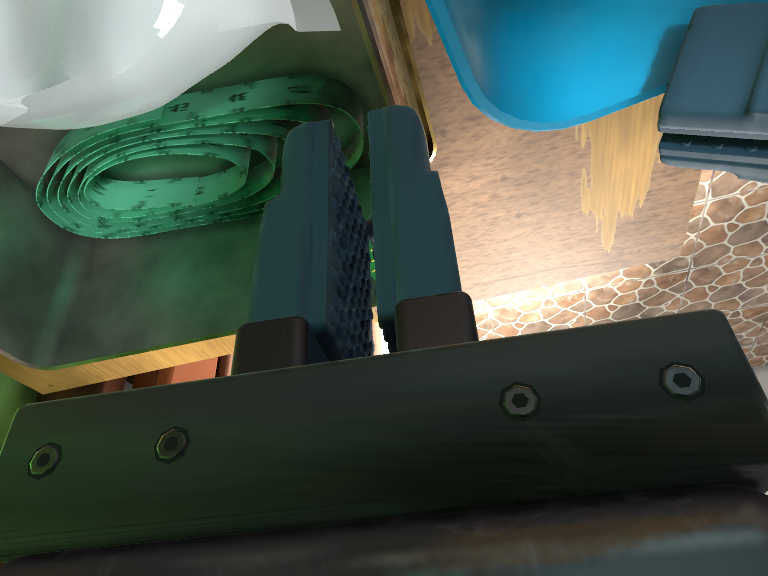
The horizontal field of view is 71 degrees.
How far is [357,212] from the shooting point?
12.8 cm

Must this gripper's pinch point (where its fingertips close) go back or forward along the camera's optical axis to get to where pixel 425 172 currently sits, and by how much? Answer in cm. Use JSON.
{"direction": "back", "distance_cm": 3.0}

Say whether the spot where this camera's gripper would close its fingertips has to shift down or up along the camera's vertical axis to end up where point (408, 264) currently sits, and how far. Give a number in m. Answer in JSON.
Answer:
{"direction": "down", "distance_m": 0.022}

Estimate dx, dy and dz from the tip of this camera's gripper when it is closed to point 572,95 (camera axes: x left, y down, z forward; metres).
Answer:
(-0.066, -0.037, 0.049)

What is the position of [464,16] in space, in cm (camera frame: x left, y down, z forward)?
(-2.4, -8.0, 15.9)

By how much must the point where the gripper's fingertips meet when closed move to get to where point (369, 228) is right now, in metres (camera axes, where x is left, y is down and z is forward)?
(0.000, 0.011, 0.008)

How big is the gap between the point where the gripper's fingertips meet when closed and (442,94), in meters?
0.131

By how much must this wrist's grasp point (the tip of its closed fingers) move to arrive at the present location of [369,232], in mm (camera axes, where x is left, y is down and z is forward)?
(0, 12, 8)

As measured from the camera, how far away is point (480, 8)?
18.3 cm

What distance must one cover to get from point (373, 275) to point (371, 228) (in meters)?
0.027

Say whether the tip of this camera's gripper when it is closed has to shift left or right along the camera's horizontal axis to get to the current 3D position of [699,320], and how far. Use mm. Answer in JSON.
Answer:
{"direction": "right", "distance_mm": 41}

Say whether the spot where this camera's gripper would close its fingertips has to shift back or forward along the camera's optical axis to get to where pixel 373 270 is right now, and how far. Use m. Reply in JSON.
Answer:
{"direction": "forward", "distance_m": 0.029}

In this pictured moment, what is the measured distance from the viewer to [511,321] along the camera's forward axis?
6.015 feet

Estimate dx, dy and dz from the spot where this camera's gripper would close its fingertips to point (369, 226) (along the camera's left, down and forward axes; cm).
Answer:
(0.0, 1.0, 0.8)

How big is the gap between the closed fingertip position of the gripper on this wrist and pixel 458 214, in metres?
0.181

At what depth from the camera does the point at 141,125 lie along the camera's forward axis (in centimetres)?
22.1

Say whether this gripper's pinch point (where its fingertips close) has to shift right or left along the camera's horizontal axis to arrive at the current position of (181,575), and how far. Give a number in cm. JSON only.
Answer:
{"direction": "left", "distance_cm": 1.8}

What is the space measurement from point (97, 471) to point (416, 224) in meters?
0.058

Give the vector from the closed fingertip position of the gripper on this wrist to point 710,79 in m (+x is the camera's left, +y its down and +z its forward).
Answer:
(-0.092, -0.031, 0.018)
